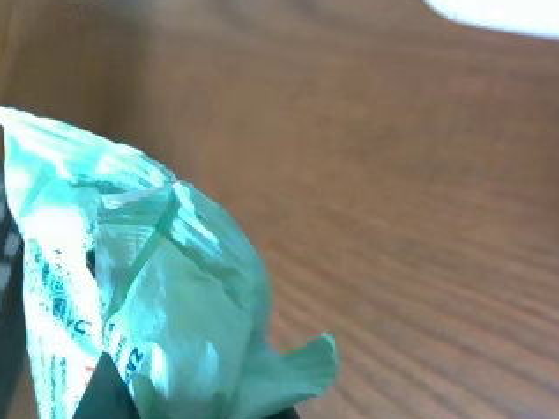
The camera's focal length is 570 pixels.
Q1. Pixel (290, 330) to pixel (390, 166), how far? Measure in mm.
A1. 108 mm

Q2. Identify the one closer to the camera: pixel (290, 330) or pixel (459, 213).
A2. pixel (459, 213)

Q3. I want to know how far pixel (258, 305) is from the camera. Measure in mm.
A3. 88 mm

Q4. Which sits in front relative to the camera, pixel (73, 117) or pixel (499, 66)?
A4. pixel (499, 66)

